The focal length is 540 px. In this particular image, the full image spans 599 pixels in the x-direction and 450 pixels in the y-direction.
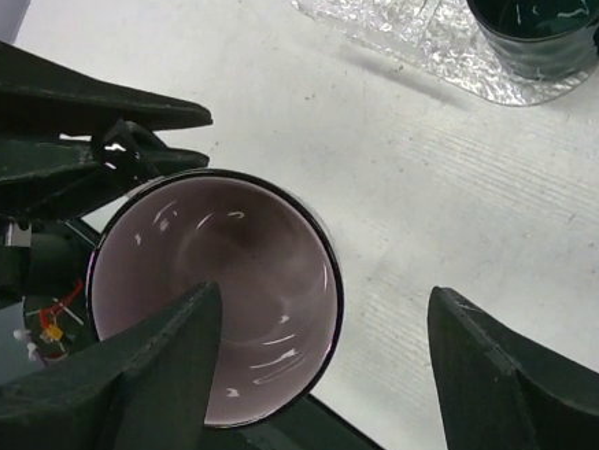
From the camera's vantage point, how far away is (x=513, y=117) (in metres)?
0.38

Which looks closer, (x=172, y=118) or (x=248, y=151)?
(x=172, y=118)

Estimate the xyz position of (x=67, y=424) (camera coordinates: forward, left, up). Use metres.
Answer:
(0.064, 0.027, -0.023)

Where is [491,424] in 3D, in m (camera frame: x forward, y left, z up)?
(0.088, -0.032, -0.033)

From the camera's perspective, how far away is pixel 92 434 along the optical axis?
0.07 metres

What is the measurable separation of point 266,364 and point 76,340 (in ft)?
1.43

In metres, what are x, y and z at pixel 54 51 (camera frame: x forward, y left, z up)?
(0.629, 0.279, 0.198)

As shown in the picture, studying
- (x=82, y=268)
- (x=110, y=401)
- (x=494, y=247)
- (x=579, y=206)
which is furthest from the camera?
(x=82, y=268)

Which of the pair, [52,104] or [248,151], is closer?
[52,104]

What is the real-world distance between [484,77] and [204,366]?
337 millimetres

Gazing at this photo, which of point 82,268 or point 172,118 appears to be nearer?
point 172,118

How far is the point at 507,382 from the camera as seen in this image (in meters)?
0.08

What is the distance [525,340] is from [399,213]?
32.4 cm

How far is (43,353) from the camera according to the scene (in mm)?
590

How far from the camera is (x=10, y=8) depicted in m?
0.70

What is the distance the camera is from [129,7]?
0.58 m

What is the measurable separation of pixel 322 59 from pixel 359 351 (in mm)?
245

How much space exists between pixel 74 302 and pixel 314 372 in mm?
451

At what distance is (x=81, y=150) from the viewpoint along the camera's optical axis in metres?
0.20

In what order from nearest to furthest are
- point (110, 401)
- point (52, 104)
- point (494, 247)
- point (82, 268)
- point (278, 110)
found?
point (110, 401) → point (52, 104) → point (494, 247) → point (278, 110) → point (82, 268)

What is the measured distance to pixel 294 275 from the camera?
19.8 centimetres

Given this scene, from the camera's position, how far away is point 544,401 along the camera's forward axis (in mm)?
67

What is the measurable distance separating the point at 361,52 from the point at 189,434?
384 mm
